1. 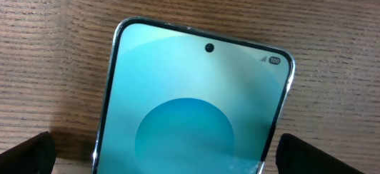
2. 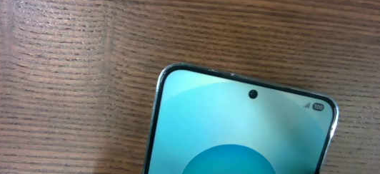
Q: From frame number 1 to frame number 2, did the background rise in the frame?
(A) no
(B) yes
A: A
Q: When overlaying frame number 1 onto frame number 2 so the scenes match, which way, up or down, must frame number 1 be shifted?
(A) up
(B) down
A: B
